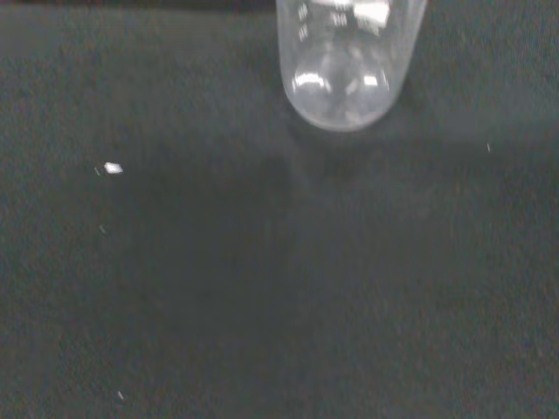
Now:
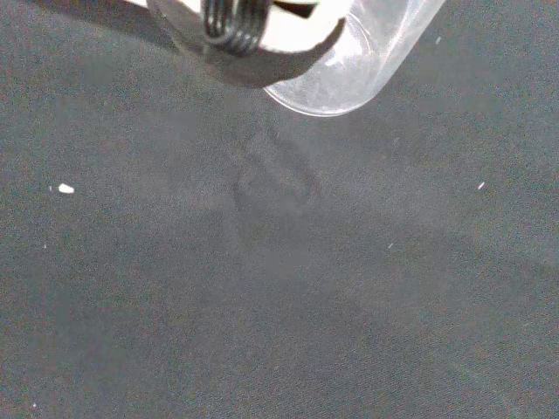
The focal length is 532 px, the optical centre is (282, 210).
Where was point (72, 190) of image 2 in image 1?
[122, 169]
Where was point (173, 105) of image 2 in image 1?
[206, 61]
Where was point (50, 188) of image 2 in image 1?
[97, 171]
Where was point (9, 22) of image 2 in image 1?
[28, 22]
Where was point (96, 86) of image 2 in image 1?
[125, 62]
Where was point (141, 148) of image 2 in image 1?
[182, 112]
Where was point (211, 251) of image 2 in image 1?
[279, 201]
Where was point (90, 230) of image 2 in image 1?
[146, 205]
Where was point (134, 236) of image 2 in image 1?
[192, 201]
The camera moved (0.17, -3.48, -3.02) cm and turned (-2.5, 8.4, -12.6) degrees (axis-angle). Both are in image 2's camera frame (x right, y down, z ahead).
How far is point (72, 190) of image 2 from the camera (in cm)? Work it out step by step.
Match in image 1: (122, 169)
Lens distortion: small
With the camera's turn undone = (122, 169) rotated by (2.5, -8.4, 12.6) degrees = (48, 98)
Disparity in y = 98 - 190 = -92 px
Pixels from centre = 98 - 210 = -112 px
Depth = (focal length * move down - pixels from centre * move ahead) / disparity = (532 * (-3.48) - (-112) * (-3.02)) / (-92) = (-1851.36 - 338.24) / (-92) = -2189.6 / (-92) = 23.8 cm
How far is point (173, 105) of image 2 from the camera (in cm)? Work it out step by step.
Match in image 1: (206, 61)
Lens distortion: small
With the camera's turn undone = (206, 61) rotated by (2.5, -8.4, 12.6) degrees = (162, 9)
Disparity in y = 9 - 105 = -96 px
Pixels from centre = 9 - 210 = -201 px
Depth = (focal length * move down - pixels from centre * move ahead) / disparity = (532 * (-3.48) - (-201) * (-3.02)) / (-96) = (-1851.36 - 607.02) / (-96) = -2458.38 / (-96) = 25.6 cm
